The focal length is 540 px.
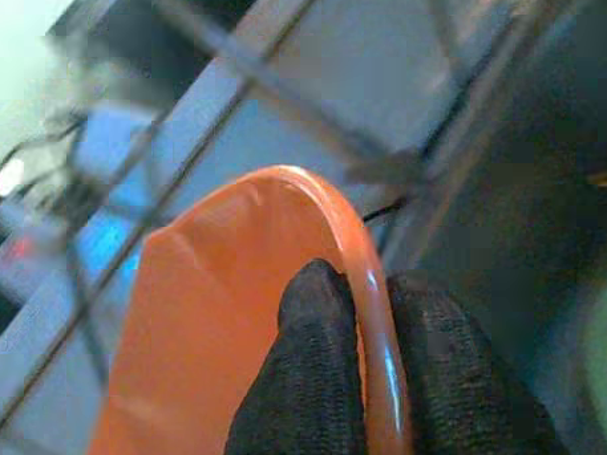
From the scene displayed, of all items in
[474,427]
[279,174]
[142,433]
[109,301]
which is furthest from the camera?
[109,301]

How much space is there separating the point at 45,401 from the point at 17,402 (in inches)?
0.83

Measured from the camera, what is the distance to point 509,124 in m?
0.473

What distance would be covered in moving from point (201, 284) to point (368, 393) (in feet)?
0.413

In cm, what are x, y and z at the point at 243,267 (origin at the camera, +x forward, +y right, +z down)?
(16.5, -1.8, 1.3)

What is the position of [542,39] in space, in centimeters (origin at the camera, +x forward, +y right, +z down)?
(49.7, 22.4, -17.7)

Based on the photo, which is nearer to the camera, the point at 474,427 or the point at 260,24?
the point at 474,427

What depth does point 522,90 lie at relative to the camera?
0.478m

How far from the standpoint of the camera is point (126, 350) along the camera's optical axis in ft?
0.730

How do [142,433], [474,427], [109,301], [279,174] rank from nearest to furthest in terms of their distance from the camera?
[474,427] < [279,174] < [142,433] < [109,301]

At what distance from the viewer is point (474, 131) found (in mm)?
500

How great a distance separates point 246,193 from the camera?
148mm

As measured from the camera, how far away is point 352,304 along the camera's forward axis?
0.085 meters

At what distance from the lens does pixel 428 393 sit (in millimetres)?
65

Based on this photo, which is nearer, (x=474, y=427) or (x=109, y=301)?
(x=474, y=427)

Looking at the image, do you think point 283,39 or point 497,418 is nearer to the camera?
point 497,418

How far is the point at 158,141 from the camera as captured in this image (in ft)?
1.583

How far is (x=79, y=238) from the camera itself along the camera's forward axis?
0.463 metres

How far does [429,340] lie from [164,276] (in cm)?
14.7

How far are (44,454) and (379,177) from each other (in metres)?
0.359

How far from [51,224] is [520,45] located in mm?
474

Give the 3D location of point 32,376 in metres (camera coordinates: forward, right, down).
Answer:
(0.440, -0.222, 0.123)

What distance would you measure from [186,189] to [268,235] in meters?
0.353
